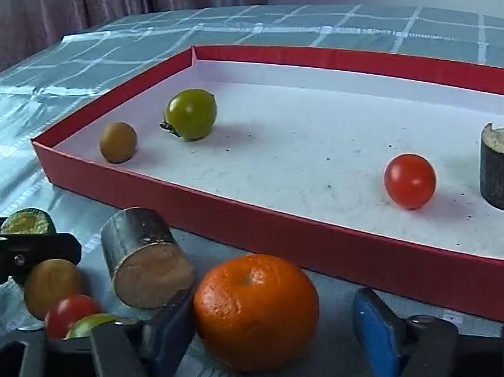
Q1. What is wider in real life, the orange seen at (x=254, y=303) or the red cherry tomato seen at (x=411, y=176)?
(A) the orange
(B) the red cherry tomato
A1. A

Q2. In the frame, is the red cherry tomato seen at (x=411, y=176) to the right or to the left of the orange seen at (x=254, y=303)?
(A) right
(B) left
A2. A

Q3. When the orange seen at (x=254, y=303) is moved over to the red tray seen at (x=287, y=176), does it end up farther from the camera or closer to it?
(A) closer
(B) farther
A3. B

